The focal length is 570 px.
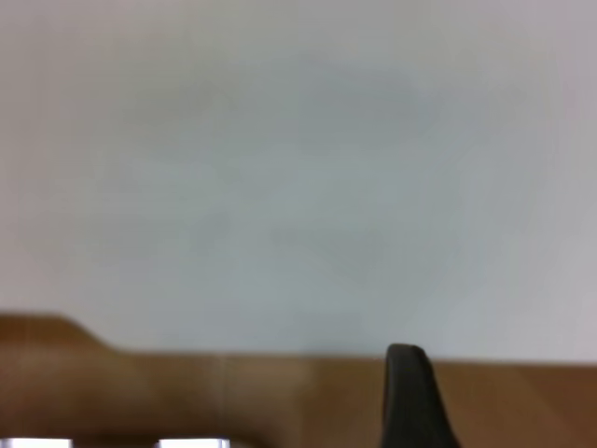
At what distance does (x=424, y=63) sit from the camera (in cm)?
47.5

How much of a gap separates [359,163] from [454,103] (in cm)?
9.5

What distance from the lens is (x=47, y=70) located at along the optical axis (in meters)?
0.459

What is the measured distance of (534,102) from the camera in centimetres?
47.4

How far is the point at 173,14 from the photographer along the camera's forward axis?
0.471 meters

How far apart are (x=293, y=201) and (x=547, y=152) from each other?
21.2 centimetres

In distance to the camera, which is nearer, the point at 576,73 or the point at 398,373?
the point at 398,373

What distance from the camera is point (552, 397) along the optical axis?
0.436 m

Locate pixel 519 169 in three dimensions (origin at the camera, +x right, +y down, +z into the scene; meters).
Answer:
(0.183, -0.048, 0.464)

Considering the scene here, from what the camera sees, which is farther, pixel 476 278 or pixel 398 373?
pixel 476 278

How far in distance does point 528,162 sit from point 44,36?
1.331ft

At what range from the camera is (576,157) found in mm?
468

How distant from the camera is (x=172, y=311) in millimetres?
431

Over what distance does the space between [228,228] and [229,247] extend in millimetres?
16

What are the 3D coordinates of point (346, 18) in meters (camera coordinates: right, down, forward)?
(0.044, -0.176, 0.477)

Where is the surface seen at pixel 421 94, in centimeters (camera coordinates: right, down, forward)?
(10.5, -11.1, 47.0)

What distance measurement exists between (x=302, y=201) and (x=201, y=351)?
139 millimetres

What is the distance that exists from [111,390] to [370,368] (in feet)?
0.632

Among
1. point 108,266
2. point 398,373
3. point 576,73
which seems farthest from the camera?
point 576,73

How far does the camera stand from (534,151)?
46.7cm

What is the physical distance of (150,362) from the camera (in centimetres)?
42.4

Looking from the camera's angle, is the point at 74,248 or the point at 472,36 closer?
the point at 74,248

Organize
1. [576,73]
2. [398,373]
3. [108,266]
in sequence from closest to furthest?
[398,373], [108,266], [576,73]
